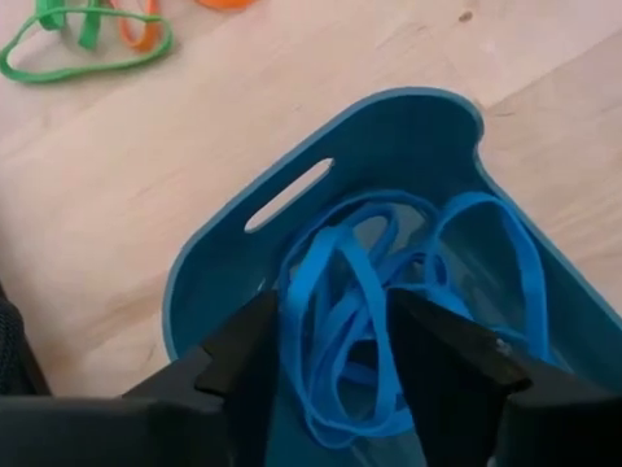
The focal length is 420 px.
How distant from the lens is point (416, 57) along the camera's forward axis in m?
0.17

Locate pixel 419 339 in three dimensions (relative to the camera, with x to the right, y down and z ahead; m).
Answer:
(0.021, 0.020, 0.082)

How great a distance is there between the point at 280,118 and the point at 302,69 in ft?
0.08

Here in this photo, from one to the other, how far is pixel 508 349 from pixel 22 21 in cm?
23.2

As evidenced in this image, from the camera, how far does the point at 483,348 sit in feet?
0.24

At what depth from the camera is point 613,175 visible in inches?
6.54

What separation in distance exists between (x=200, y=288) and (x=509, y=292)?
11.0cm

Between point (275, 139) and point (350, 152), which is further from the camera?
point (275, 139)

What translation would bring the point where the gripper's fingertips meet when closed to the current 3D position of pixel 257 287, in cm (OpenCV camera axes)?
(-2.5, 0.0, 4.6)

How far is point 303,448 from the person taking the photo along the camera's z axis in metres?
0.14

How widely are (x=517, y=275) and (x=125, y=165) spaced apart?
0.16m

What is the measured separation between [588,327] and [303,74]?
0.14 m

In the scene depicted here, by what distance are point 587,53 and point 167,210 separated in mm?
181

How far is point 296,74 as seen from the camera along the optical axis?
17.7 cm

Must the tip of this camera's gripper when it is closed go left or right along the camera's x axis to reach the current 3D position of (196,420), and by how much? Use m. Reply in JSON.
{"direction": "left", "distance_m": 0.017}

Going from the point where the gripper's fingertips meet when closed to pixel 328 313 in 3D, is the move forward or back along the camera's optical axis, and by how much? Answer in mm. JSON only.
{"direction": "forward", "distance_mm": 37}

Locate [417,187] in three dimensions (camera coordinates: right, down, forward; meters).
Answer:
(0.038, -0.017, 0.153)

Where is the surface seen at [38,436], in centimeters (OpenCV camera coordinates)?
(-2.3, 1.7, 3.4)

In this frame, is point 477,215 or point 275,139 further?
point 275,139

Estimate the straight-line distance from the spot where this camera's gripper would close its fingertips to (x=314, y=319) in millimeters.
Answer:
38

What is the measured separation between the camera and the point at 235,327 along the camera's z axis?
0.260 ft

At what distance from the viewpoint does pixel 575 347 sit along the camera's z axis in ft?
0.47

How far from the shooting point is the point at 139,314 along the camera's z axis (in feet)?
0.55

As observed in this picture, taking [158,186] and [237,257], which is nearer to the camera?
[237,257]

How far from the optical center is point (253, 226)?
133 millimetres
